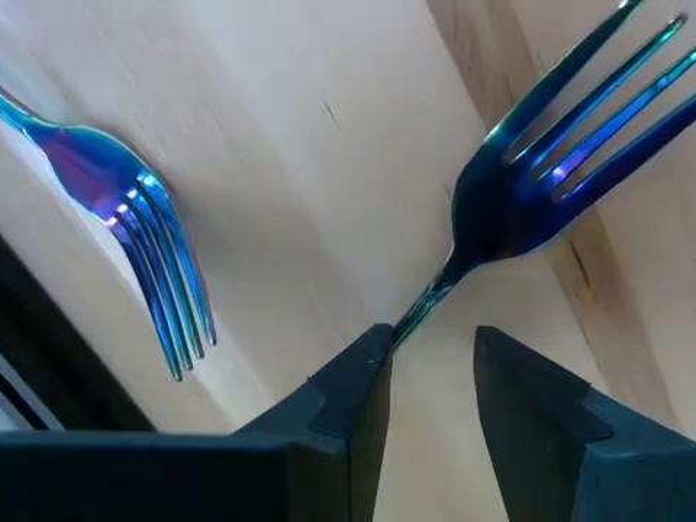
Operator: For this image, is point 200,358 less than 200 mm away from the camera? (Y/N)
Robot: Y
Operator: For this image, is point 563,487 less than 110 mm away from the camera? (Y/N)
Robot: Y
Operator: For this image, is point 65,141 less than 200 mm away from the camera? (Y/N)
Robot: Y
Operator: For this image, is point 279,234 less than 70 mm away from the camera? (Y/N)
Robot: N
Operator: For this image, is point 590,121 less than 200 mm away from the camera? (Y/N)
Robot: Y
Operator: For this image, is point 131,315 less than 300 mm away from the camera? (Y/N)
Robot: Y
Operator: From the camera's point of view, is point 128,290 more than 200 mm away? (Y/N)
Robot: N
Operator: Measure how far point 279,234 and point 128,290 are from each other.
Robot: 50 mm
